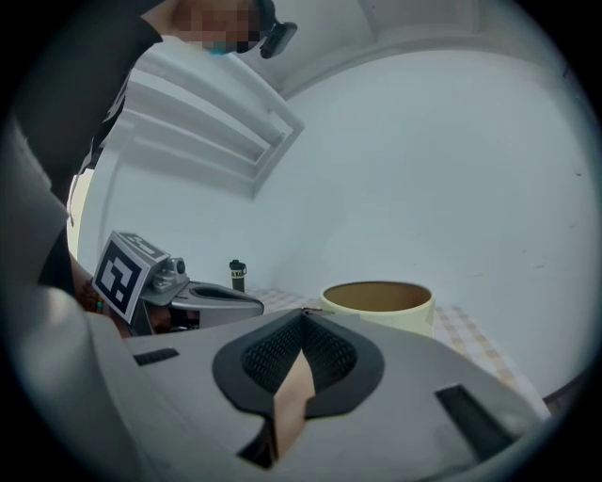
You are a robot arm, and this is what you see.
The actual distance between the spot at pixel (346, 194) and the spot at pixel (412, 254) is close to 0.412 metres.
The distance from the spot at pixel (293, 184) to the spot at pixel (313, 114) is 0.572 metres.
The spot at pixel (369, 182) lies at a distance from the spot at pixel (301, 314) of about 0.691 metres.
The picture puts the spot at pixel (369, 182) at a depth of 0.617 metres.
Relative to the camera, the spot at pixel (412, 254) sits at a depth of 0.498 metres.
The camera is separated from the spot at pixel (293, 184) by 0.885 metres.
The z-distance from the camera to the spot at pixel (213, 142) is 0.875 metres.
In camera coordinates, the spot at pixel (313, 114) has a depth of 0.834 metres.
